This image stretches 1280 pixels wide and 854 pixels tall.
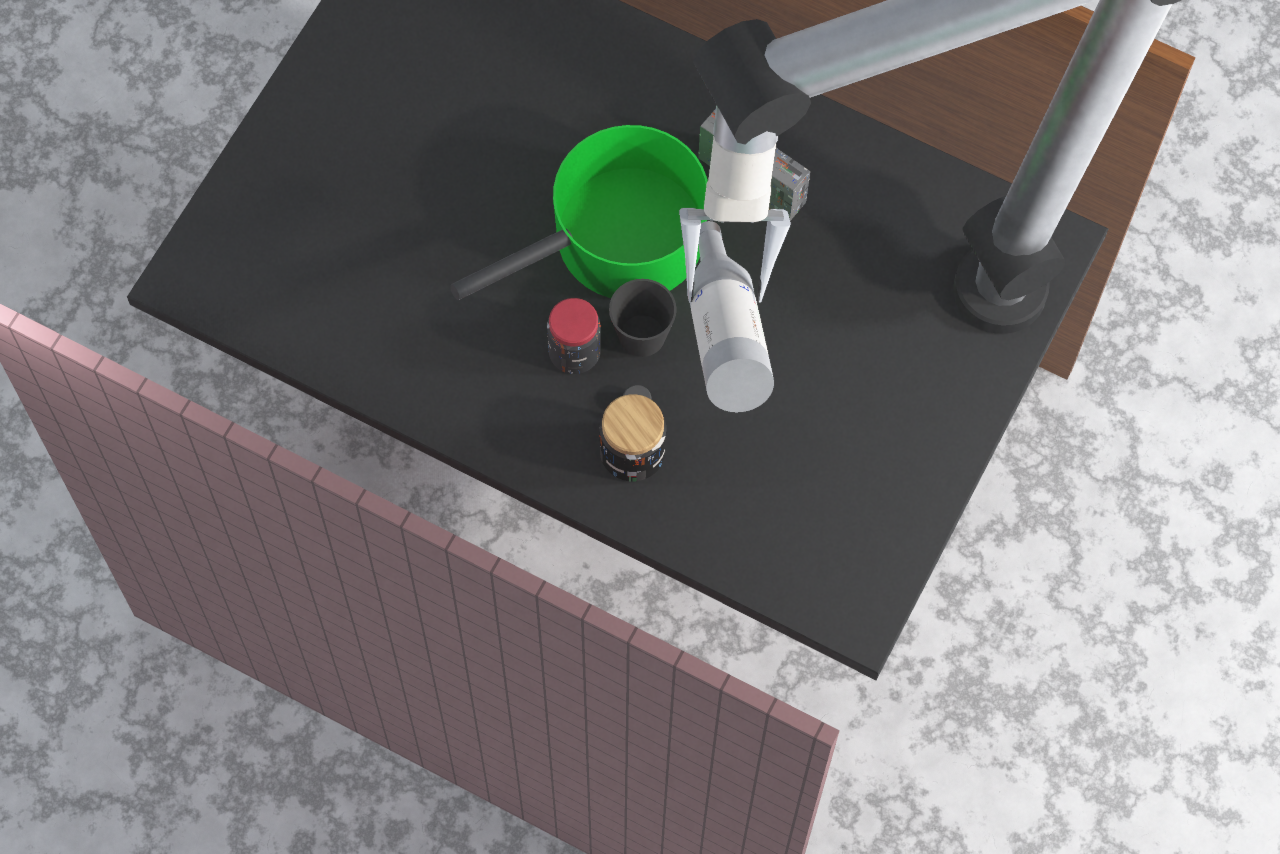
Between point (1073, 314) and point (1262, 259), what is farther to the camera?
point (1262, 259)

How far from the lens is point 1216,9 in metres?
4.72

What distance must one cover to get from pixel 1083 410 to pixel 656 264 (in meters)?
1.16

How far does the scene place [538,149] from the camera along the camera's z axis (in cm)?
371.1

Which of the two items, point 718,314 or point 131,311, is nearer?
point 718,314

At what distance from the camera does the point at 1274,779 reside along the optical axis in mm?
4229

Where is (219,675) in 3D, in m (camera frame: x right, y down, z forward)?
(-0.646, 0.382, 4.276)

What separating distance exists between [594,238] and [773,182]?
24.8cm

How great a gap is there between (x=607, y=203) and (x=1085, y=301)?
89.2 cm

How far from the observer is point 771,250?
3166 mm

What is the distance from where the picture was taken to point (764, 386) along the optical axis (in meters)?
3.11

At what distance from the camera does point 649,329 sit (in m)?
3.61

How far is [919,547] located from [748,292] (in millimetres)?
492

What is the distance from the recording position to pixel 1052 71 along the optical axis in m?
3.68

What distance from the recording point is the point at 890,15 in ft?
9.70

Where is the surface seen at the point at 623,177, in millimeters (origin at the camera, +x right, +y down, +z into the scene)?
(-22, -331, 3693)

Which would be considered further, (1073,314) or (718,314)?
(1073,314)
